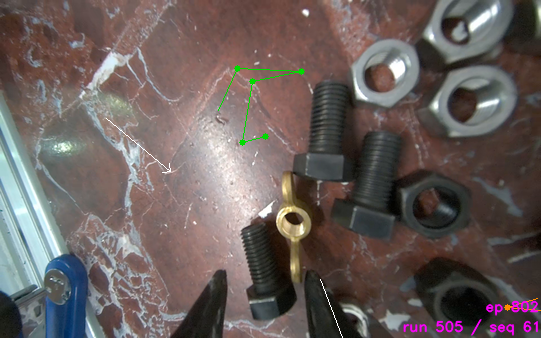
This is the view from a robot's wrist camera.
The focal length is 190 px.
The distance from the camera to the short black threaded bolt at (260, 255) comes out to 9.7cm.
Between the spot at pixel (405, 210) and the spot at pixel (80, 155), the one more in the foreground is the spot at pixel (405, 210).
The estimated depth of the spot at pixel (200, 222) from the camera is 12.3cm.
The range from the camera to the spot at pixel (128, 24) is 12.2cm.
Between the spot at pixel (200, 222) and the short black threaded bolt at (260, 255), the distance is 4.8cm.
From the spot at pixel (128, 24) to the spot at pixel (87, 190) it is 11.8cm.
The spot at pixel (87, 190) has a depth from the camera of 14.9cm.
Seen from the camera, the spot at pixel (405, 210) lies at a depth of 7.9cm.
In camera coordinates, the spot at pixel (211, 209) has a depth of 12.0cm.
